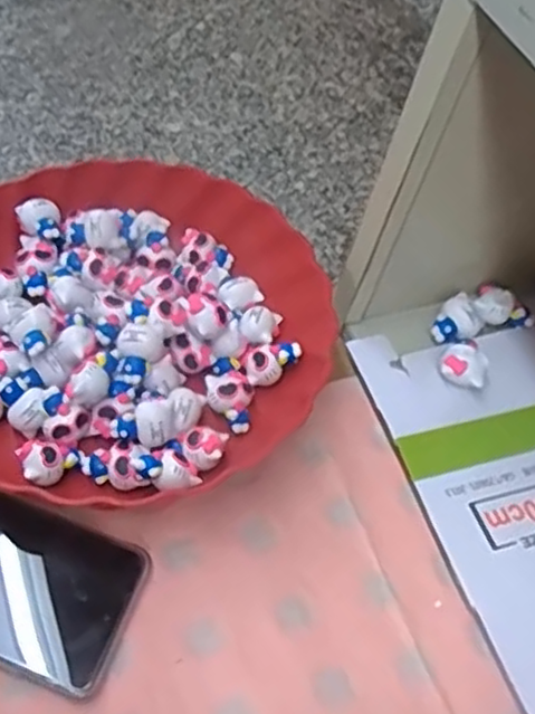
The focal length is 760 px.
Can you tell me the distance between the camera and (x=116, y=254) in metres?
0.467

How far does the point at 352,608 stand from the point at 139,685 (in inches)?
4.43

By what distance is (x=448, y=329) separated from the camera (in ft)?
1.533

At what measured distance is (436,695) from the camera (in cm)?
36.8

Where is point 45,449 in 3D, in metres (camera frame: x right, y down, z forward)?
(-0.116, 0.049, 0.382)

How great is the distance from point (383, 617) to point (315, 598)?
34mm

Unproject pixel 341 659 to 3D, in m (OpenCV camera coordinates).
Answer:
(0.034, 0.148, 0.372)

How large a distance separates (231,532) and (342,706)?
9.9cm

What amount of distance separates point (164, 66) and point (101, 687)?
1.565ft

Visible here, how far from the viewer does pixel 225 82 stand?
616mm

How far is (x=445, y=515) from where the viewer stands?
1.345 feet

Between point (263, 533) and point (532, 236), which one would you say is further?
point (532, 236)

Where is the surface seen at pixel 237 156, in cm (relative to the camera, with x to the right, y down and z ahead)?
(-2.5, -14.7, 57.2)

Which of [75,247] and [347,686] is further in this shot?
[75,247]

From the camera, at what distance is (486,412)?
0.449 m

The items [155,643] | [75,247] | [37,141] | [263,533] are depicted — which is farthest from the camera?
[37,141]

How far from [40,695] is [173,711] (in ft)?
0.207

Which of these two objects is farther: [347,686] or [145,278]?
[145,278]

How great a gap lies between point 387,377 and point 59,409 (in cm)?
18.7

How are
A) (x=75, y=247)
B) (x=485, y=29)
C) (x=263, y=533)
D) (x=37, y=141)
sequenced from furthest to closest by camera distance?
1. (x=37, y=141)
2. (x=75, y=247)
3. (x=263, y=533)
4. (x=485, y=29)

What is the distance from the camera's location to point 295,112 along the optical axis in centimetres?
60.5

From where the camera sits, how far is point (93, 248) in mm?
457

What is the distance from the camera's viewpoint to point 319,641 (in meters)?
0.375
